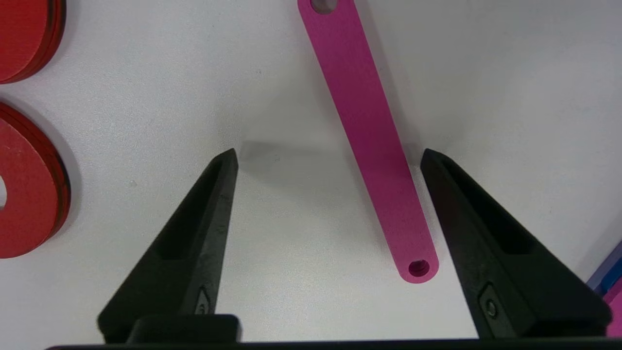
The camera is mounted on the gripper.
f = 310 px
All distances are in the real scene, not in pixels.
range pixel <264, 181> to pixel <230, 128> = 0.026 m.
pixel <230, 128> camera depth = 0.123 m.
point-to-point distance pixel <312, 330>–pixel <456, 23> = 0.149 m.
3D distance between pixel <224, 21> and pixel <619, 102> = 0.149 m.
